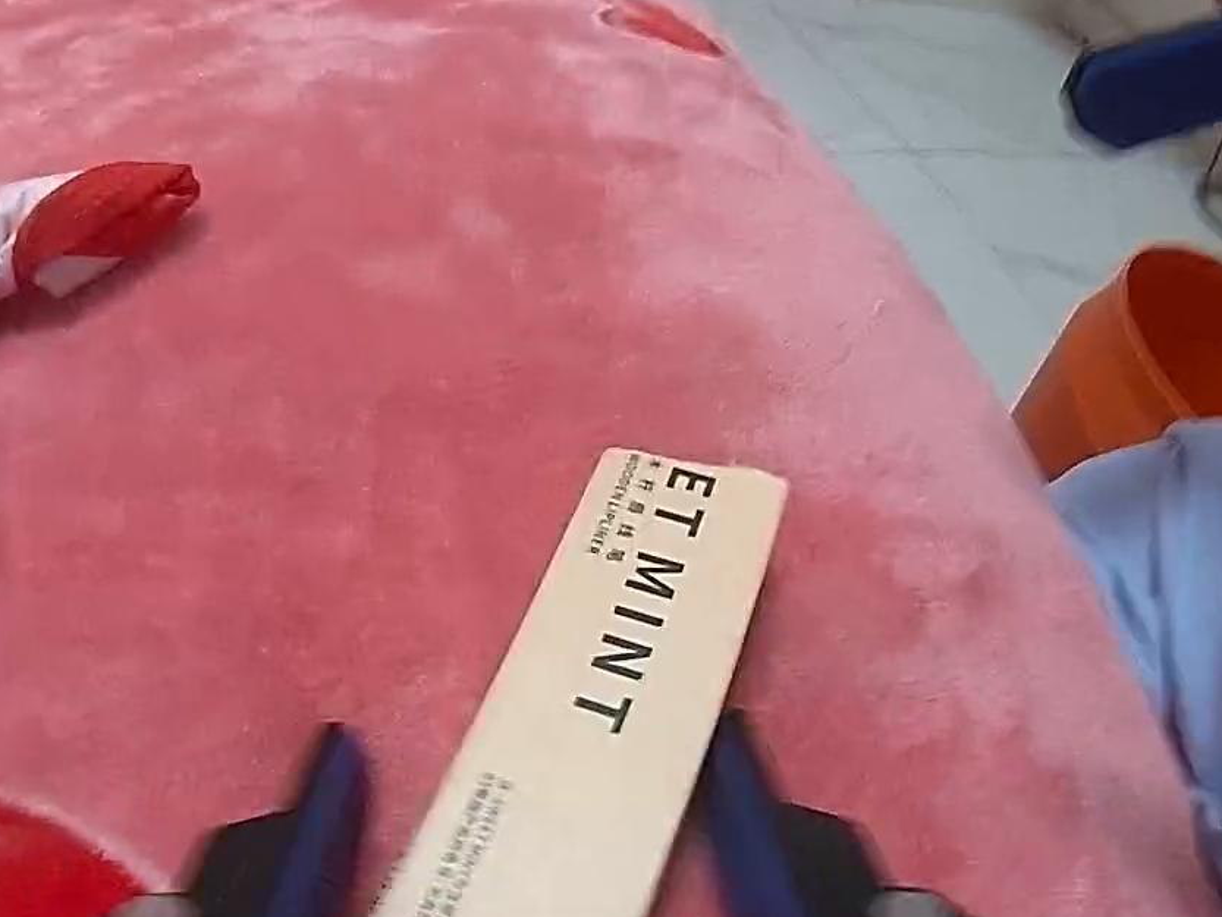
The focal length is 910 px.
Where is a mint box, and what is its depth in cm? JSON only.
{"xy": [578, 806], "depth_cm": 9.5}
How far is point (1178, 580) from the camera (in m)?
0.166
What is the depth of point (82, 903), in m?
0.102
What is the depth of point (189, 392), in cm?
14.6
